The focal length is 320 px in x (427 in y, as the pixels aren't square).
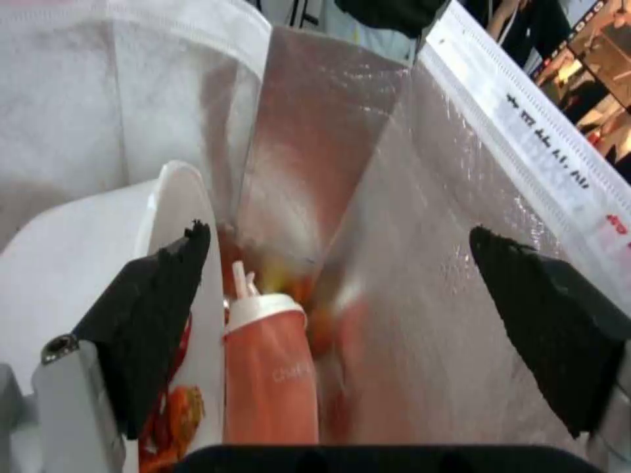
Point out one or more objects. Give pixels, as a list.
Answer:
- white bowl (85,263)
- red drink cup (269,375)

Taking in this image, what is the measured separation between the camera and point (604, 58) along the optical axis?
1.073 metres
